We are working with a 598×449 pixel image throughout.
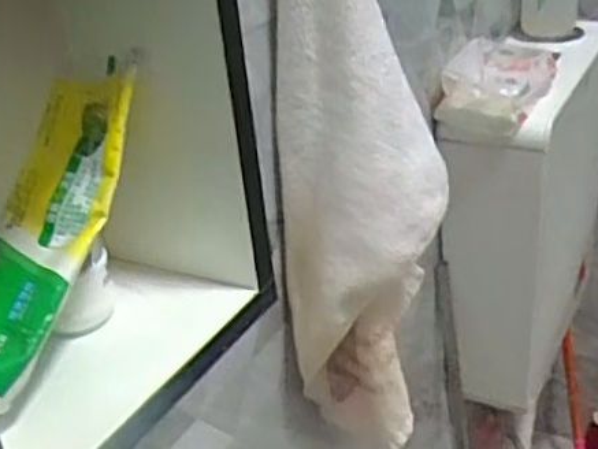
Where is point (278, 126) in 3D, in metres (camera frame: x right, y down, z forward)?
(-0.015, -0.072, 0.626)

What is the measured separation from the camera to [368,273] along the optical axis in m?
0.638

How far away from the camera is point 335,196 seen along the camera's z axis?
0.616m

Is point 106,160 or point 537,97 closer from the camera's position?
point 106,160

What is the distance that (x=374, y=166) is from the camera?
0.607m

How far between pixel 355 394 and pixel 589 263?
0.846 metres

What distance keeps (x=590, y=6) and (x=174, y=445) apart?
1081 mm

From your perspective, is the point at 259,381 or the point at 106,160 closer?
the point at 106,160

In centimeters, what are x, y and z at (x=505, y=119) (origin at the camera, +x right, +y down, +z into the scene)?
(22.0, -11.1, 91.0)

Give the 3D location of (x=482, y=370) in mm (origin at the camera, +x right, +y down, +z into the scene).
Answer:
(242, 192, 1125)

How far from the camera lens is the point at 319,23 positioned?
1.924ft

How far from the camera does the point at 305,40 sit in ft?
1.959

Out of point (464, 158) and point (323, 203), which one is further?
point (464, 158)

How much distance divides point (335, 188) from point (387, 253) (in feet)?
0.216

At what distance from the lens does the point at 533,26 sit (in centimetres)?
120.4

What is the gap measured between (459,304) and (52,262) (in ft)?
2.450

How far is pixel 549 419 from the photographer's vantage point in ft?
5.759

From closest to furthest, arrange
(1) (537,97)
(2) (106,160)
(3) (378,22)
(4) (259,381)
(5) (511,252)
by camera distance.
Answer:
(2) (106,160) < (3) (378,22) < (4) (259,381) < (1) (537,97) < (5) (511,252)

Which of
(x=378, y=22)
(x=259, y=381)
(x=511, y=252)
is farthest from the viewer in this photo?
(x=511, y=252)

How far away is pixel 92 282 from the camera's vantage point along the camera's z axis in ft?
1.367

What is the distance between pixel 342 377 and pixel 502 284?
1.275 ft

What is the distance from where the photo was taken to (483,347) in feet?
3.635

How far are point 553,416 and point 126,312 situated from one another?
148.8 centimetres
